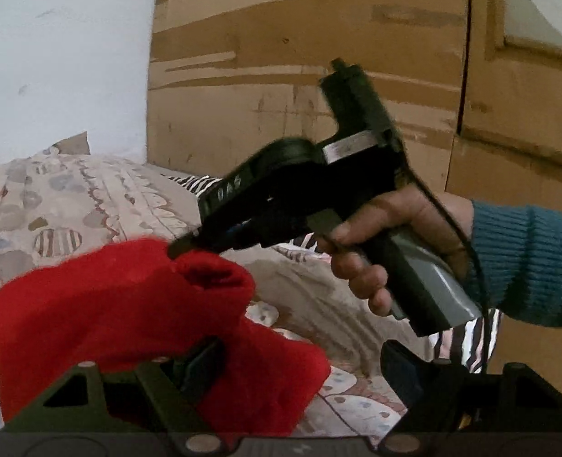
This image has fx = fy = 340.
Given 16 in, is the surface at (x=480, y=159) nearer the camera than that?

No.

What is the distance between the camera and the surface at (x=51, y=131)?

Maybe 45.4 in.

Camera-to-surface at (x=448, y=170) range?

Looks like 26.9 in.

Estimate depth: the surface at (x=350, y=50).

30.1 in, roughly.

